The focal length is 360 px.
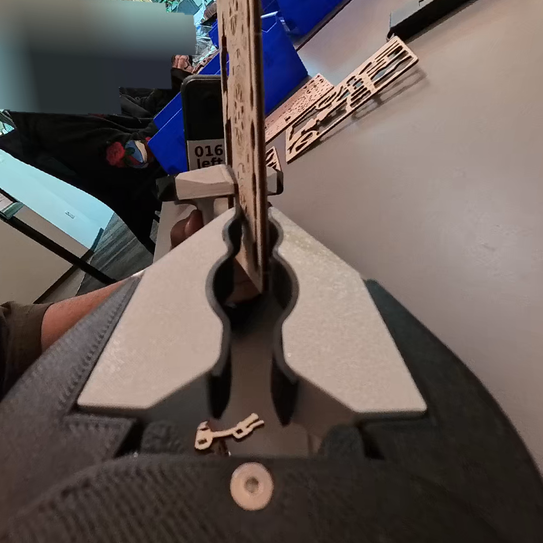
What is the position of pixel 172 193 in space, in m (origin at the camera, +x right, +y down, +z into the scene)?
(-0.065, -0.052, 0.222)

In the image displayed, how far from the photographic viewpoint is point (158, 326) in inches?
3.16

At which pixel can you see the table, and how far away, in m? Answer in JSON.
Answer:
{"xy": [473, 275], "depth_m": 0.192}

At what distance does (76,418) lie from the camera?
0.063 meters

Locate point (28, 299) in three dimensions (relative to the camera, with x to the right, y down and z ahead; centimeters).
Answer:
(-283.9, 29.1, 401.5)

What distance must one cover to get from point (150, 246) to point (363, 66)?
1.076m

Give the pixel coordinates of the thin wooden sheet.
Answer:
[239, 23]

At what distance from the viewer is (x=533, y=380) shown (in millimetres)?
152

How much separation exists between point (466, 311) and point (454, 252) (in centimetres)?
3.8

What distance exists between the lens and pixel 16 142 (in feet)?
3.438

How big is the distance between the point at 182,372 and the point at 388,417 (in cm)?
3.9

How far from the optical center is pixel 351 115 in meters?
0.383

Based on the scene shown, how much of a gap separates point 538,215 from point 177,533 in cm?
21.3

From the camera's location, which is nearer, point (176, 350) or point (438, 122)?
point (176, 350)

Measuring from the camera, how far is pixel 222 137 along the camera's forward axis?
0.950 feet

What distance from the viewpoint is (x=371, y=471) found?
0.055 meters

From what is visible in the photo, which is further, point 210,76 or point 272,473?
point 210,76

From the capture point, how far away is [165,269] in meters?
0.096
